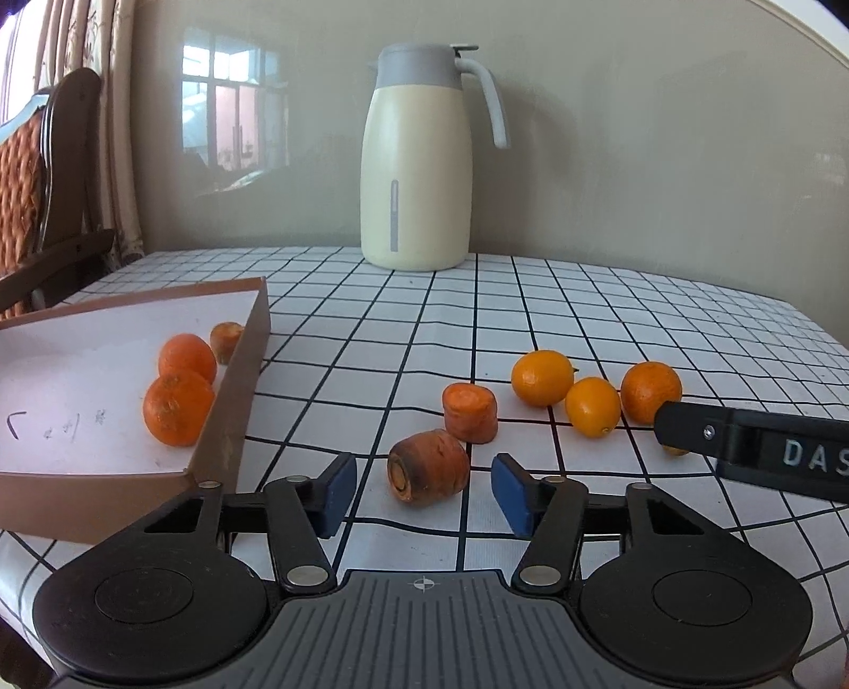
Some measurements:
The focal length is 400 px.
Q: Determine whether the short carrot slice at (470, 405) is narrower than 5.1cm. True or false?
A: True.
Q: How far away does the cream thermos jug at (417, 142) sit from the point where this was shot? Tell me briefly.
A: Looks like 36.8cm.
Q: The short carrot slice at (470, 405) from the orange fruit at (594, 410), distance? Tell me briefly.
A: That's roughly 6.6cm.
